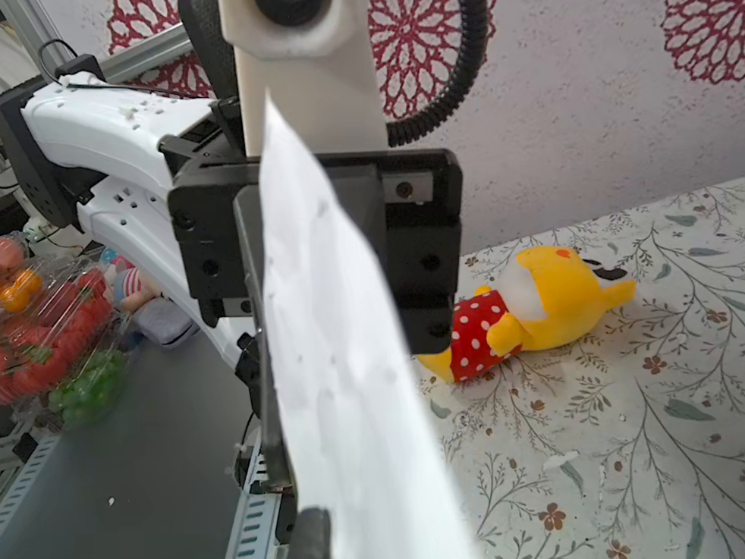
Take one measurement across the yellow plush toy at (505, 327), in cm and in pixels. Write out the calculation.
Actual span: about 17.4 cm
Edge pixels: (439, 377), (593, 262)
Span in the image = sqrt((593 - 439)^2 + (377 - 262)^2) = 192 px
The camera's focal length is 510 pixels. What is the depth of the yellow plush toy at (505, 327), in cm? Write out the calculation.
Depth = focal length * actual span / span in the image = 510 * 17.4 / 192 = 46.2 cm
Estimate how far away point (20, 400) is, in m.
0.69
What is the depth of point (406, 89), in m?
0.66
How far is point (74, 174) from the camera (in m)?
0.43
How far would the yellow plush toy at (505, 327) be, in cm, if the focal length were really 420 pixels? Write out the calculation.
Depth = focal length * actual span / span in the image = 420 * 17.4 / 192 = 38.1 cm
